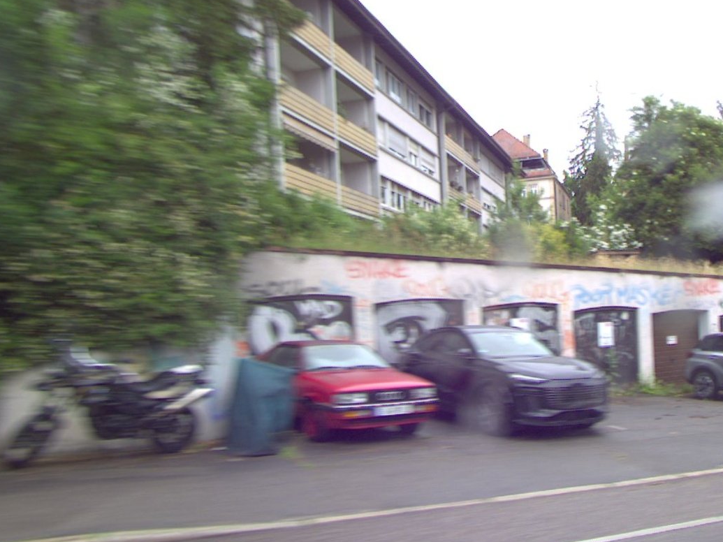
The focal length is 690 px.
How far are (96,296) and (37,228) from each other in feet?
3.13

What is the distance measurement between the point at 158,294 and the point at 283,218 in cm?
798

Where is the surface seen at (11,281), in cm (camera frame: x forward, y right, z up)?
(856, -391, -15)

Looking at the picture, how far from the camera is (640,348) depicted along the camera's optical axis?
1672 cm

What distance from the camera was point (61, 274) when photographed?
8.76 metres

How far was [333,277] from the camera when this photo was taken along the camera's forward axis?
13855mm

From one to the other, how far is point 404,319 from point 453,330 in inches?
47.7

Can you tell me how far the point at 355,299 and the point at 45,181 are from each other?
6497 mm

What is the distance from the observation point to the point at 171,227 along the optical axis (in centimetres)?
966

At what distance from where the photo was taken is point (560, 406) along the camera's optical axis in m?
9.62

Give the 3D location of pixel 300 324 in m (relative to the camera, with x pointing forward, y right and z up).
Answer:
(13.62, -1.14, -1.01)

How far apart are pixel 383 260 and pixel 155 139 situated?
5.97m

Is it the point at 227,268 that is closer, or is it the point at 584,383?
the point at 584,383

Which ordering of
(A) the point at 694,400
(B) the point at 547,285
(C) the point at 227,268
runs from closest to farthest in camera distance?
(C) the point at 227,268 < (A) the point at 694,400 < (B) the point at 547,285

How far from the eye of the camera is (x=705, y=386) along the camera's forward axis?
15382mm

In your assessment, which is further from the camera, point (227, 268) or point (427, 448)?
point (227, 268)

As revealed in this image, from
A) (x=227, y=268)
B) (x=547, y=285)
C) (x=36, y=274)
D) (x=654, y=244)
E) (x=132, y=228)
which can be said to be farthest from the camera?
(x=654, y=244)

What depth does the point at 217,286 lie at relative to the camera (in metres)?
10.4

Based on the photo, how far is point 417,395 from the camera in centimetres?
945

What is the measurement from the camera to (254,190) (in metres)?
12.3

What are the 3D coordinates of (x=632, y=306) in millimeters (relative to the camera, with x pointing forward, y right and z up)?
(16757, 6905, -856)

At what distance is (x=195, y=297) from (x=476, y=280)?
7066 mm

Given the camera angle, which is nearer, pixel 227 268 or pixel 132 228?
pixel 132 228
